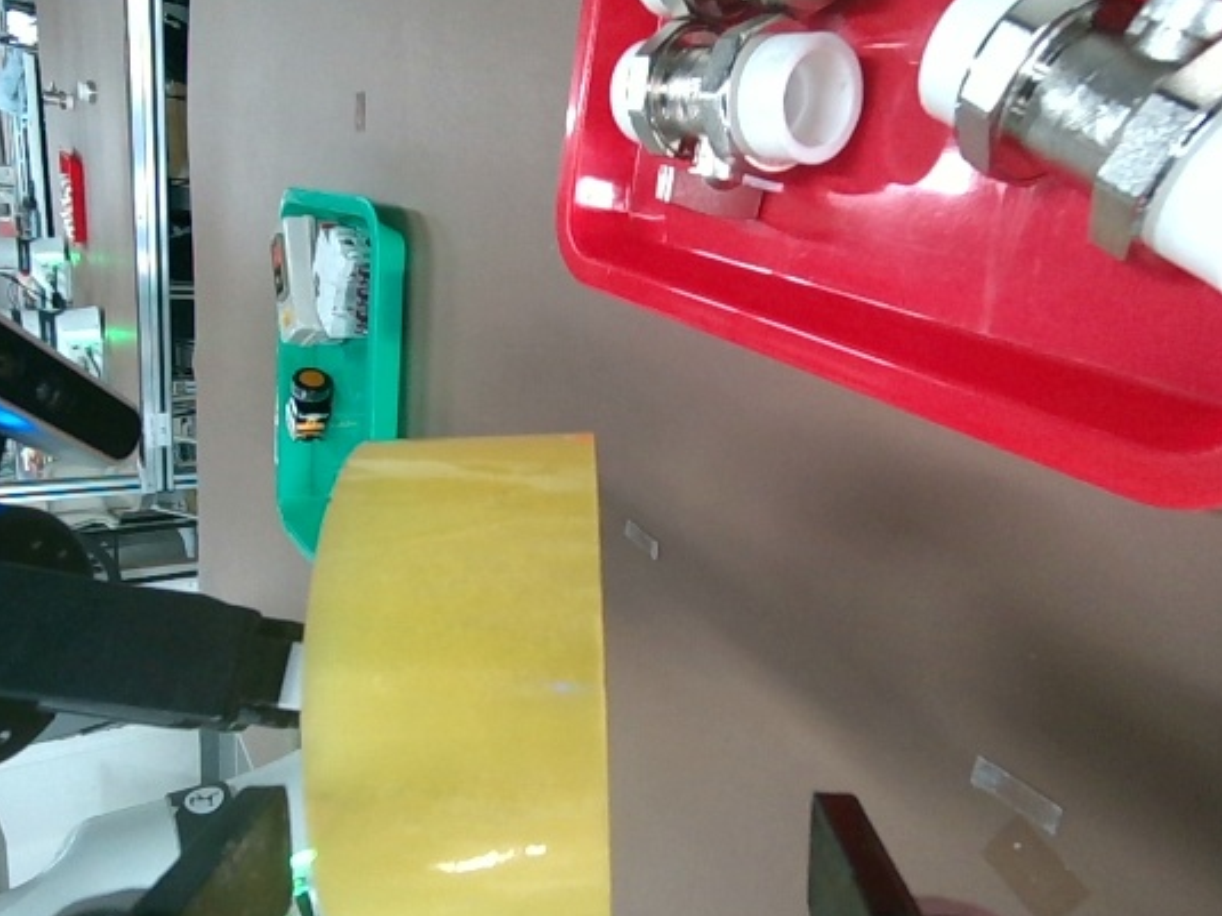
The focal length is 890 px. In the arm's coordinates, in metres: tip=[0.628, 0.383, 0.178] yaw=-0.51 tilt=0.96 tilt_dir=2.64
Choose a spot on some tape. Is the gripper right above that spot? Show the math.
Tape: at (464, 693)
Going straight down, the gripper lands at: (559, 811)
Gap right in the image ~ -0.004 m
Gap up in the image ~ 0.026 m
Image right, in the arm's axes = (cos(yaw), sin(yaw)) = (cos(-0.51), sin(-0.51)) = (0.873, -0.488)
Image up, in the arm's axes = (-sin(yaw), cos(yaw)) = (0.488, 0.873)
Move = gap right * image right + gap up * image up = -0.004 * (0.873, -0.488) + 0.026 * (0.488, 0.873) = (0.009, 0.025) m
Goal = tip + move = (0.628, 0.383) + (0.009, 0.025) = (0.637, 0.408) m
Distance to move = sqrt(0.009**2 + 0.025**2) = 0.027 m
Lined up (within 0.02 m)? 0.027 >= 0.02, so no
